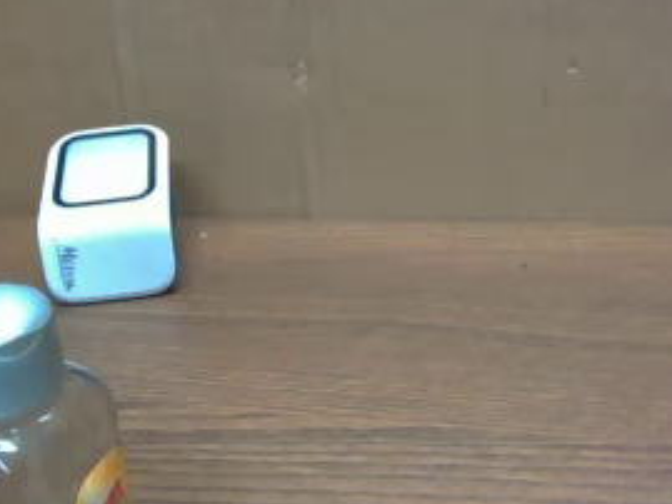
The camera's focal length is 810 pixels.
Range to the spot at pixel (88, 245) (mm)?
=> ~525 millimeters.
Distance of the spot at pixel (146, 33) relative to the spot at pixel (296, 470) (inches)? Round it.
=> ~15 inches.
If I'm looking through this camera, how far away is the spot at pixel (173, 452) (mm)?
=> ~399 millimeters.
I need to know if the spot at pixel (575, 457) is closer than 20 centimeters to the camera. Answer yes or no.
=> No.
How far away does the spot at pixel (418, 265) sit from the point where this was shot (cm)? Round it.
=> ~57 centimeters.
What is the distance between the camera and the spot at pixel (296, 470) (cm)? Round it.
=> ~38 centimeters.
